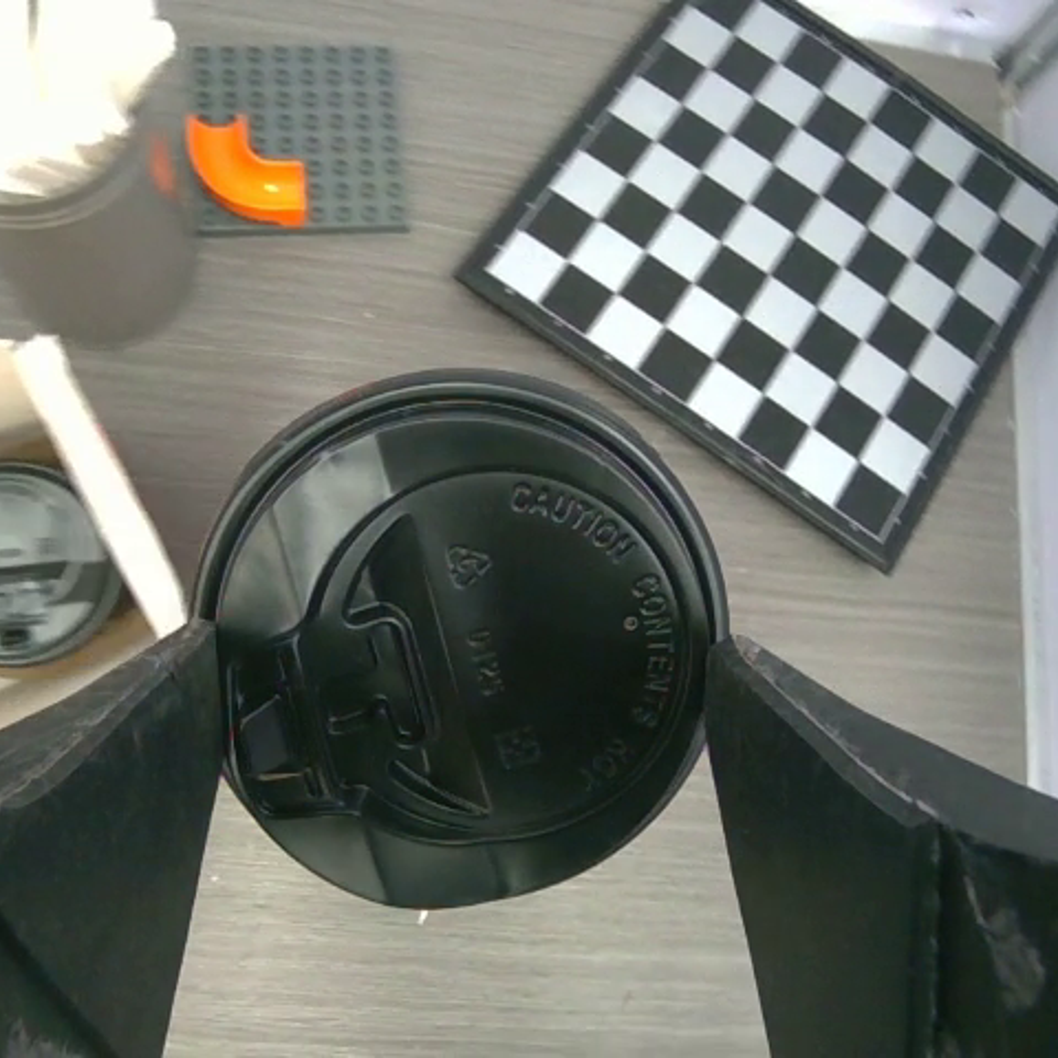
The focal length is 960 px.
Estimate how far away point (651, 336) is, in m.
0.578
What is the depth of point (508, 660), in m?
0.146
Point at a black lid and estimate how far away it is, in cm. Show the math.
Position in the image: (461, 589)
Endpoints: (418, 375), (514, 893)
Span in pixels = √((514 - 418)² + (893 - 375)²) = 527 px
Actual span ≈ 8.3 cm
Depth = focal length × actual span / span in pixels = 960 × 8.3 / 527 = 15.1 cm
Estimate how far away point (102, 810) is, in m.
0.098
